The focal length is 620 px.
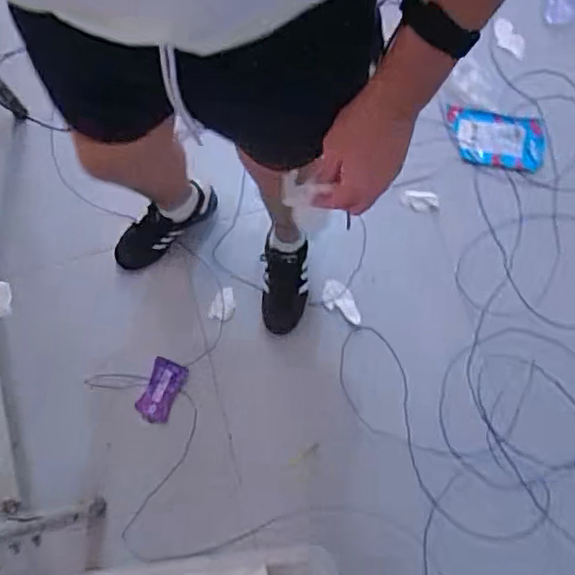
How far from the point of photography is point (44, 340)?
1.445 meters

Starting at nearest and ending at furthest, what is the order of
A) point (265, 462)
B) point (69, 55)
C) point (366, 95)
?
point (366, 95) < point (69, 55) < point (265, 462)

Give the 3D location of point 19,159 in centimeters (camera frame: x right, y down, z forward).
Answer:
(-68.2, -32.6, 156.3)

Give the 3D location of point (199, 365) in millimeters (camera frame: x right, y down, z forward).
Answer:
(-201, 179, 1407)

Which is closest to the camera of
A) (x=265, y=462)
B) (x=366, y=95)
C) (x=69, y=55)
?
(x=366, y=95)

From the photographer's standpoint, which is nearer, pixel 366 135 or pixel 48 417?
pixel 366 135

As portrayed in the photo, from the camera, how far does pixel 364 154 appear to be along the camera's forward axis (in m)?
0.618

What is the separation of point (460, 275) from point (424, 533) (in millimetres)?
591

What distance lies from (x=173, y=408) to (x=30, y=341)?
377 mm

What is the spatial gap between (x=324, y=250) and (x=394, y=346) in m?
0.275

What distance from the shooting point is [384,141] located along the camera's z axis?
0.609 metres

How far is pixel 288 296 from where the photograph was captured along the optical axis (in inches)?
56.63

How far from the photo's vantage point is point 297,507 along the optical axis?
131.4cm

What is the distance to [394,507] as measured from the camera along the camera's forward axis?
4.307ft

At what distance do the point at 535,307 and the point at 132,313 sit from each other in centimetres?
94.9

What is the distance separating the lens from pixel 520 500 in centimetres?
133.9

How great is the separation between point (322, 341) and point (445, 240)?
0.395 m

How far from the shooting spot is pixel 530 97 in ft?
5.420

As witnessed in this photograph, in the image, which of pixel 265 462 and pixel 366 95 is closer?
pixel 366 95

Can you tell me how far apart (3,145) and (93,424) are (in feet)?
2.456

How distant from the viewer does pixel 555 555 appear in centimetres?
132.7

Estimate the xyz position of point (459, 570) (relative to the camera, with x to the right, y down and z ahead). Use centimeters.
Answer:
(36.7, 60.4, 131.6)

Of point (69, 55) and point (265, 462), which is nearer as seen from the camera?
point (69, 55)
